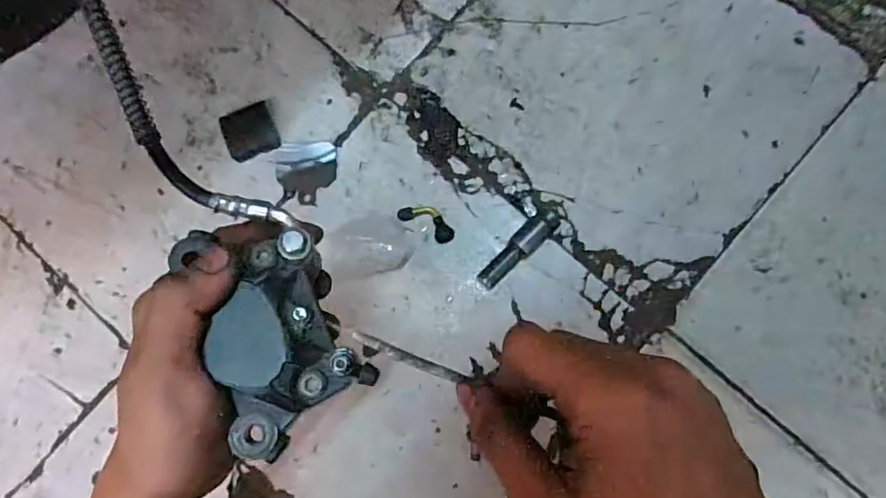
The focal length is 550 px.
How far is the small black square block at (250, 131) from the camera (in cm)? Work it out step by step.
Edges: (225, 143), (275, 123)
True size: about 4.6 cm
Size in the image = sqrt((275 - 225)^2 + (143 - 123)^2) = 54 px
Distance = focal length * true size / size in the image = 550 * 4.6 / 54 = 46.9 cm
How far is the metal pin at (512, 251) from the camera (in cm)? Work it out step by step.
Edges: (483, 287), (553, 218)
True size: about 8.0 cm
Size in the image = sqrt((553 - 483)^2 + (287 - 218)^2) = 98 px
Distance = focal length * true size / size in the image = 550 * 8.0 / 98 = 44.9 cm
